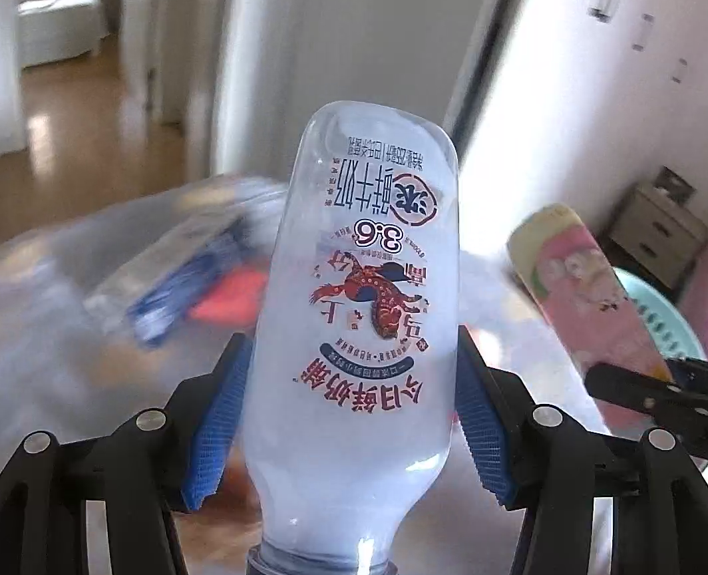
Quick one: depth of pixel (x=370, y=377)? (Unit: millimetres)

89 millimeters

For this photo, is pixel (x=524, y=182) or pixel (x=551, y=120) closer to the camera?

Pixel (x=551, y=120)

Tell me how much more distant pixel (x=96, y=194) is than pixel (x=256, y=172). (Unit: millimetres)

308 millimeters

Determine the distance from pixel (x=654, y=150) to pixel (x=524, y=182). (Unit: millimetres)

1616 millimeters

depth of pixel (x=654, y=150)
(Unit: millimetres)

1770 millimeters

